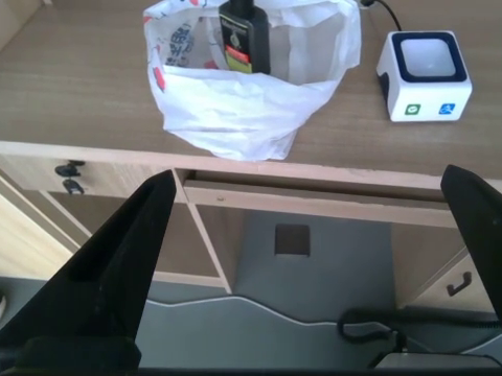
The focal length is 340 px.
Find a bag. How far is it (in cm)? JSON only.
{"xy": [236, 113], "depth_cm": 37.5}
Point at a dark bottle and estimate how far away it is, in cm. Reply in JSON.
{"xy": [244, 19], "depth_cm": 41.1}
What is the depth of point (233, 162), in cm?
42.1
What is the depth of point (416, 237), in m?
0.882
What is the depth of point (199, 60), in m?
0.512
